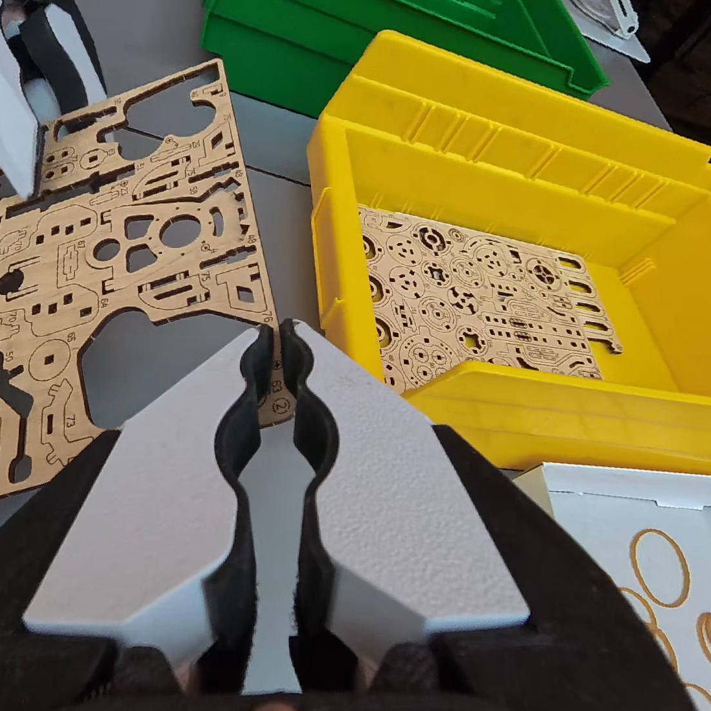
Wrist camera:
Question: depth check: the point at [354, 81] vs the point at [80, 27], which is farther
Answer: The point at [354, 81]

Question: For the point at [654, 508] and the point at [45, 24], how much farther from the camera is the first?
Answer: 10.6 centimeters

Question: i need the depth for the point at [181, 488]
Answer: 7.9 centimeters

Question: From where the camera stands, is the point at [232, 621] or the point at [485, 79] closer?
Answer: The point at [232, 621]

